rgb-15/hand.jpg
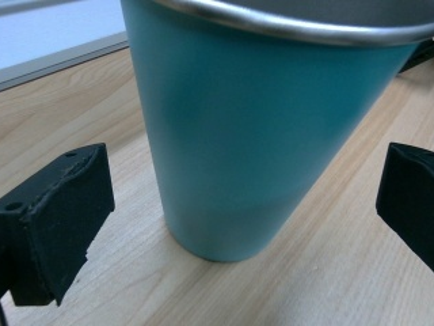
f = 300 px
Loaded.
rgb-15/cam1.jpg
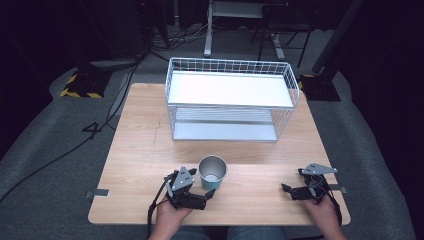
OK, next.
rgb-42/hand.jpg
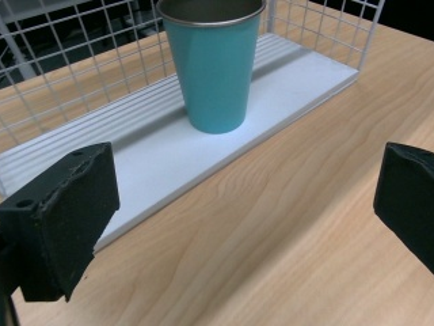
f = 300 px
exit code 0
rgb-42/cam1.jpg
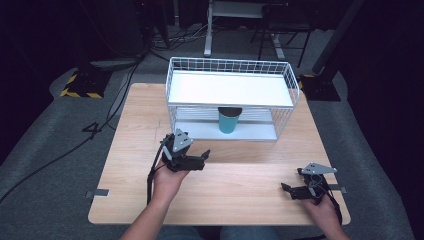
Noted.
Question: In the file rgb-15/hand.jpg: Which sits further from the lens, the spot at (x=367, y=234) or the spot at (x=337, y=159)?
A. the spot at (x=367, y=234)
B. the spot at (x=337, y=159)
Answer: B

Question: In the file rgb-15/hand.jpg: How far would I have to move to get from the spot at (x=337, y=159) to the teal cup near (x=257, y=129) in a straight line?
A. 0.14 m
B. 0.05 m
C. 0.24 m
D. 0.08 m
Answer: A

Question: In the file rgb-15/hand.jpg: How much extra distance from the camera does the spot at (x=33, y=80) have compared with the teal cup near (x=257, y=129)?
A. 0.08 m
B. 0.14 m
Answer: B

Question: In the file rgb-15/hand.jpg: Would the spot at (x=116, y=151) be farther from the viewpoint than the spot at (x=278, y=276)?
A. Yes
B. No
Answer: A

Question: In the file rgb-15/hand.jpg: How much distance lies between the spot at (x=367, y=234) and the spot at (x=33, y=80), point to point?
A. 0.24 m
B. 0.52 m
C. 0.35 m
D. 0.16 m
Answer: A

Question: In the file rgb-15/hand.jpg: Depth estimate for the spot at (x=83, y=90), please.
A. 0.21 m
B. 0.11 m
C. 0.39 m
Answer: A

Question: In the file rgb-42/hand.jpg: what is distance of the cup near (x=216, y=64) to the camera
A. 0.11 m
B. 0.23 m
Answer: B

